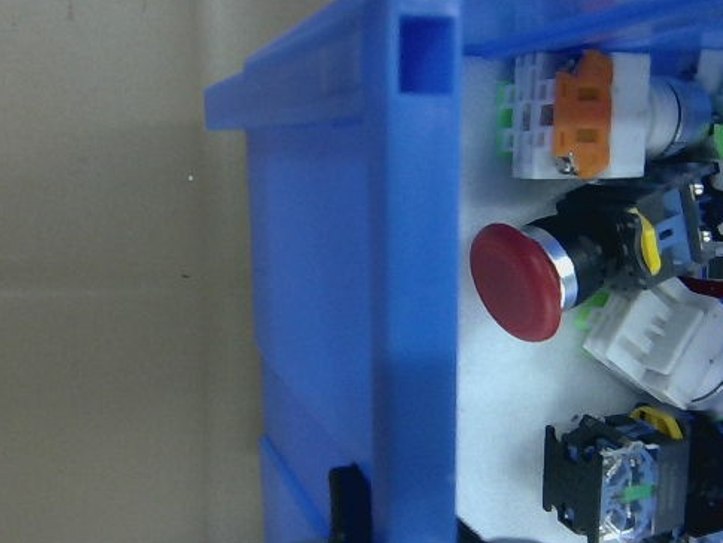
Prompt: Does the point at (17,105) fall at a range of less than 10 centimetres from the camera?
(A) Yes
(B) No
Response: B

Prompt: Which has the lower depth value, the point at (449,164) or the point at (145,67)?
(A) the point at (145,67)
(B) the point at (449,164)
Response: B

Prompt: The point at (601,390) and the point at (568,96): which of them is farther from the lens?
(A) the point at (601,390)
(B) the point at (568,96)
Response: A

Prompt: what depth is the point at (242,293) at
(A) 27.3 centimetres
(B) 77.7 centimetres
(C) 46.0 centimetres
(D) 16.2 centimetres
Response: A

Prompt: In this picture, how far from the camera is the point at (199,493)?
(A) 60.2 centimetres
(B) 28.5 centimetres
Response: B

Prompt: what's the real distance the point at (145,67) to the point at (199,493)
(A) 8.6 centimetres
(B) 17.1 centimetres
(C) 4.3 centimetres
(D) 2.1 centimetres
Response: B

